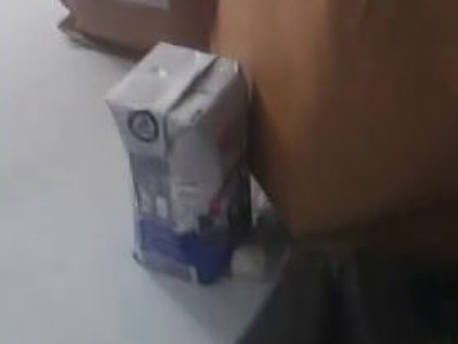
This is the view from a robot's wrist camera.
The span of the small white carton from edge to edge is 5.2 centimeters.
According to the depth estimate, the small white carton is 33.3 centimeters from the camera.
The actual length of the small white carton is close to 10.8 centimeters.
